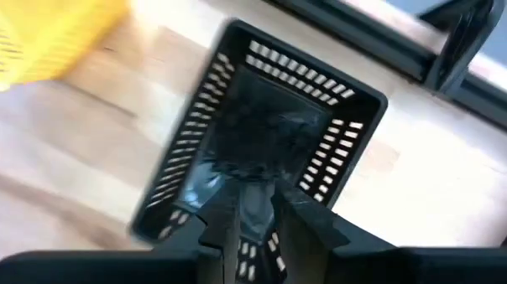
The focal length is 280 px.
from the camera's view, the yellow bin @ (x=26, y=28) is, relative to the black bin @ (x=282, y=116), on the left.
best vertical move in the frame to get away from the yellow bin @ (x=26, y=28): down
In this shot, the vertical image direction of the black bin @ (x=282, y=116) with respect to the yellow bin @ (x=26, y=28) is down.
